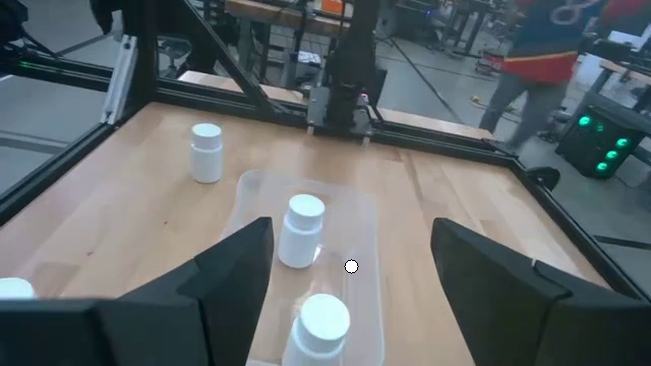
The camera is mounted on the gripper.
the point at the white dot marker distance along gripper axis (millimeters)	212
